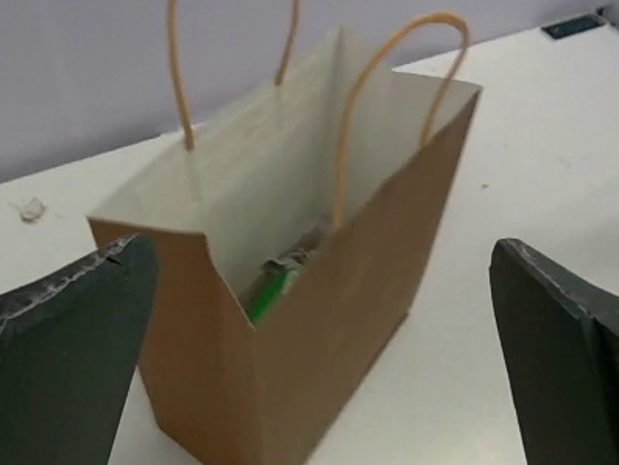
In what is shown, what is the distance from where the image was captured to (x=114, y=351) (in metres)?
0.13

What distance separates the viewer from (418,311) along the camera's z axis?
57.2cm

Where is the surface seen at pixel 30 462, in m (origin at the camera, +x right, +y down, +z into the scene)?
(-0.043, 0.035, 0.099)

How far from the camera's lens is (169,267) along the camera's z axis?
0.977 ft

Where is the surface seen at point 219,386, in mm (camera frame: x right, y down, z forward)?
(-48, 82, 340)

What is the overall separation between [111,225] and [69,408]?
0.621 ft

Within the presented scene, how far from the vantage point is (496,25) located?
83.4 cm

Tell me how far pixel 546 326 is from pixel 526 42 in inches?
32.62

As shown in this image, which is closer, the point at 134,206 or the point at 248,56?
the point at 134,206

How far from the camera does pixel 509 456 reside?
496mm

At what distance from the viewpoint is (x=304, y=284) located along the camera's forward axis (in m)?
0.29

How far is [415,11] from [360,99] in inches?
15.42

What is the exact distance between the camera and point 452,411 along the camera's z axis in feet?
1.69

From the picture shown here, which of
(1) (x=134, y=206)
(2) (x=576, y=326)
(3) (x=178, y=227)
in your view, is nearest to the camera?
(2) (x=576, y=326)

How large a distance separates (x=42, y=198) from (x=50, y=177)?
30mm

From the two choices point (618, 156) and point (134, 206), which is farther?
point (618, 156)

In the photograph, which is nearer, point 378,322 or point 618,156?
point 378,322

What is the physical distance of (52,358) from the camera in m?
0.10

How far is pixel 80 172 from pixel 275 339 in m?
0.44

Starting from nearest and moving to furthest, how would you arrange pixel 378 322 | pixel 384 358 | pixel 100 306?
pixel 100 306 < pixel 378 322 < pixel 384 358

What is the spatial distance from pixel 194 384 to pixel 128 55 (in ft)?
1.24

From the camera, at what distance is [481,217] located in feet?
2.10

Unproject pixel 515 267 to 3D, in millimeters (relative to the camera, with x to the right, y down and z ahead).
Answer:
(43, 7, 128)
